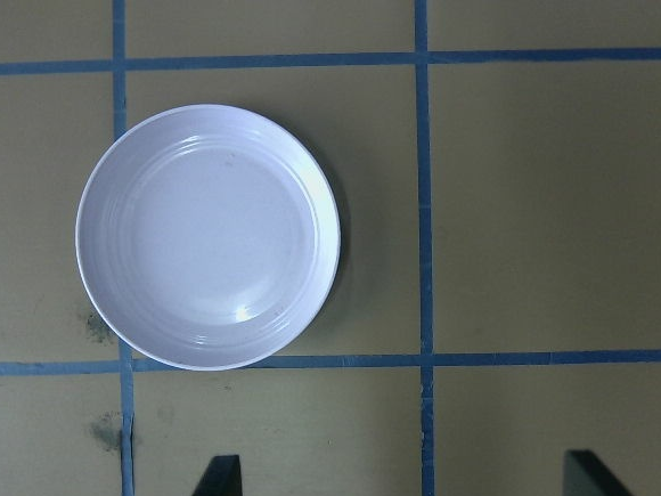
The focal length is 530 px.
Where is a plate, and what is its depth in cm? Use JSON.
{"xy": [209, 222], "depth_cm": 41.4}
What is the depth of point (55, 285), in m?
0.420
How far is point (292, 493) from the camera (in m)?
0.418
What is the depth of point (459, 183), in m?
0.414
